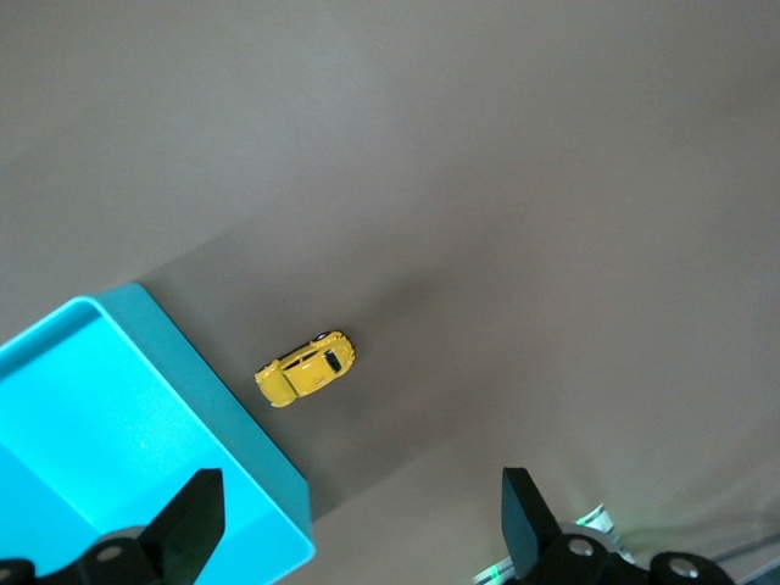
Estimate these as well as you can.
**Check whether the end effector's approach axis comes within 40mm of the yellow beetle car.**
No

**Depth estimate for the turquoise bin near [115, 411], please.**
~497mm

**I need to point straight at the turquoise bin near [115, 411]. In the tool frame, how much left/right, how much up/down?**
286mm to the left / 87mm down

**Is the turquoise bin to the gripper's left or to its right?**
Left

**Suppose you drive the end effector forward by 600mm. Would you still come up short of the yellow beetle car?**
No

